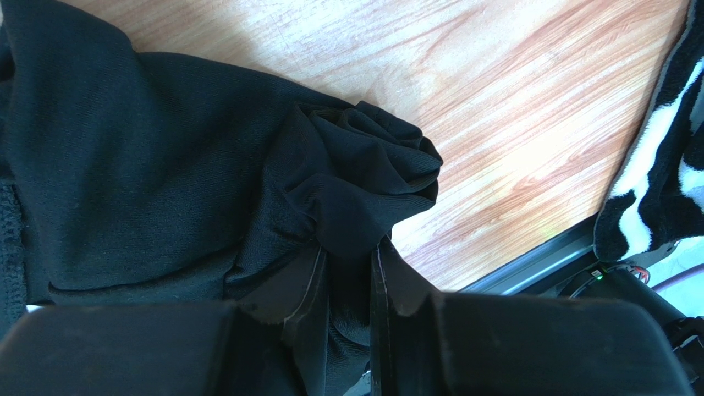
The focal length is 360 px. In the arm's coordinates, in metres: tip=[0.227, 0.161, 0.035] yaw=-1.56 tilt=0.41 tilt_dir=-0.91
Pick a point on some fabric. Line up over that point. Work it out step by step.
Fabric: at (651, 215)
Going straight down, the gripper lands at: (346, 237)
Error right in the image ~ 0.261 m
Error up in the image ~ -0.078 m, after correcting for the viewing angle (in raw pixels, the point is above the landing spot)
Image right, in the arm's axes = (cos(yaw), sin(yaw)) = (cos(-1.56), sin(-1.56)) = (0.011, -1.000)
Image up, in the arm's axes = (-sin(yaw), cos(yaw)) = (1.000, 0.011)
Move = error right * image right + error up * image up = 0.261 * (0.011, -1.000) + (-0.078) * (1.000, 0.011) = (-0.075, -0.262) m
Target = tip + move = (0.227, 0.161) + (-0.075, -0.262) = (0.152, -0.101) m
Length of the move = sqrt((-0.075)**2 + (-0.262)**2) = 0.273 m
Lined up already (within 0.02 m)? 0.273 >= 0.02, so no
